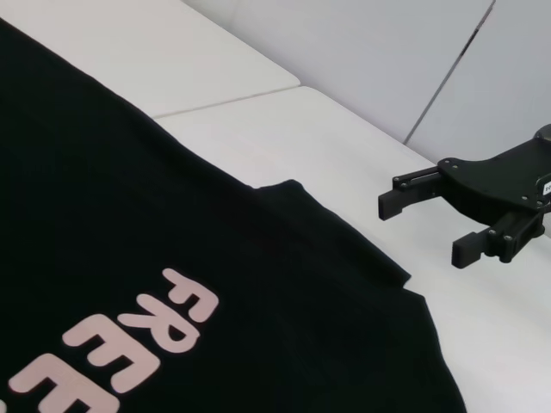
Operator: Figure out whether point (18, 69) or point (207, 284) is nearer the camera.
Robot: point (207, 284)
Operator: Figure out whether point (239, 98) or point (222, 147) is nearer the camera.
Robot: point (222, 147)
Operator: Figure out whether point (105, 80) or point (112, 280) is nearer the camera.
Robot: point (112, 280)
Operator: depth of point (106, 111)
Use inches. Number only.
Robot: 20.8
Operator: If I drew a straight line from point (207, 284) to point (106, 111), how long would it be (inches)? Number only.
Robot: 9.2
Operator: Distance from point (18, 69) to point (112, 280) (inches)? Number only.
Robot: 11.3
